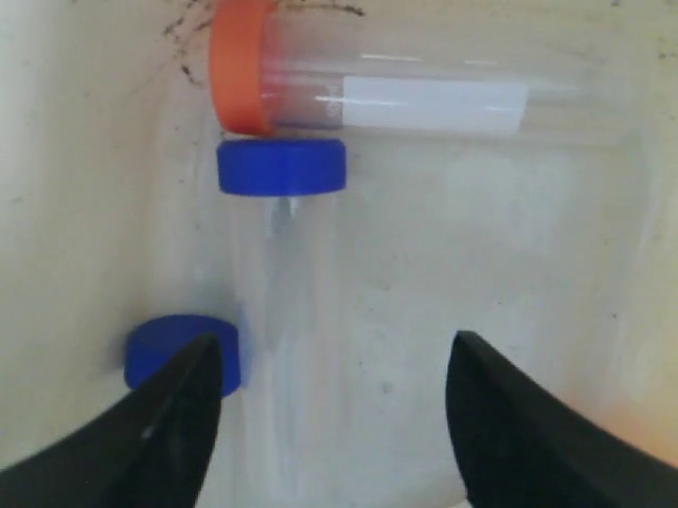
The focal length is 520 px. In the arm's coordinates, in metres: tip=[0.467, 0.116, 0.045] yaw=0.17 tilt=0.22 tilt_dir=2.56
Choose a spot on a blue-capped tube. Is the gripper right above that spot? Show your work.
Blue-capped tube: at (283, 245)
Spot straight below the gripper: (357, 304)
Offset right in the image ≈ -0.024 m
Offset up in the image ≈ 0.018 m
Image right, in the arm's axes = (cos(yaw), sin(yaw)) = (cos(0.17), sin(0.17)) = (0.986, 0.169)
Image up, in the arm's axes = (-sin(yaw), cos(yaw)) = (-0.169, 0.986)
Move = offset right × image right + offset up × image up = -0.024 × (0.986, 0.169) + 0.018 × (-0.169, 0.986) = (-0.027, 0.014) m
New position = tip + move = (0.467, 0.116) + (-0.027, 0.014) = (0.440, 0.130) m
Distance to move = √((-0.027)² + 0.014²) = 0.030 m
Lined up (within 0.02 m)? 0.030 ≥ 0.02, so no
